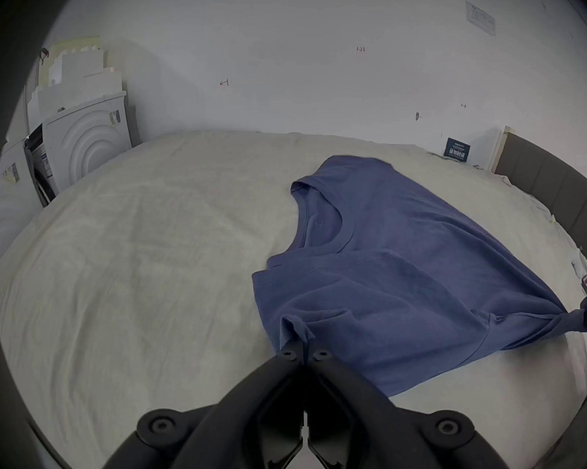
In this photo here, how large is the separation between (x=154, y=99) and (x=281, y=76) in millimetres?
751

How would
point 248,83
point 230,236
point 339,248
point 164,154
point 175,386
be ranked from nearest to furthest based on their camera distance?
point 175,386, point 339,248, point 230,236, point 164,154, point 248,83

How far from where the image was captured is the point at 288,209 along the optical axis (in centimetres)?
32.8

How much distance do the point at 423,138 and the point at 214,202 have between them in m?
1.11

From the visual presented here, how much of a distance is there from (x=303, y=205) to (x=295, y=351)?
25.9 centimetres

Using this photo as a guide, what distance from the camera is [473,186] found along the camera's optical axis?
1.714ft

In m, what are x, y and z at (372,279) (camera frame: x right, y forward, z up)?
(0.086, 0.211, -0.048)

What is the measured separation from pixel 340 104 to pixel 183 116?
0.84 metres

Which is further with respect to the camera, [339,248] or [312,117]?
[312,117]

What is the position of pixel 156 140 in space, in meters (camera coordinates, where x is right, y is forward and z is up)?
(-0.701, 0.861, 0.491)

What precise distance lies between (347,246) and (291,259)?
71mm

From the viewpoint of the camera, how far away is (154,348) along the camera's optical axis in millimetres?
149

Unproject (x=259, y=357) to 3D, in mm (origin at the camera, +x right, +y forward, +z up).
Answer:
(-30, 155, -103)

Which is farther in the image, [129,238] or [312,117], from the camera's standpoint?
[312,117]

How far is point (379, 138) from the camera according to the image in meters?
0.95

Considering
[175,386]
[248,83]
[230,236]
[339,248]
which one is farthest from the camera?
[248,83]

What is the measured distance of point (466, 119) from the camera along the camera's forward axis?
30.63 inches

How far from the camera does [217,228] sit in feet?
0.94

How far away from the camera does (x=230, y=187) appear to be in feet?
1.26

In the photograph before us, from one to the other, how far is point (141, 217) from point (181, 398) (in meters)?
0.31

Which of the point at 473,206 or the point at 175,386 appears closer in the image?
the point at 175,386

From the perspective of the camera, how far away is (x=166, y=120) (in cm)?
96.1

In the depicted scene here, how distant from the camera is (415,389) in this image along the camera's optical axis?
12.5 cm
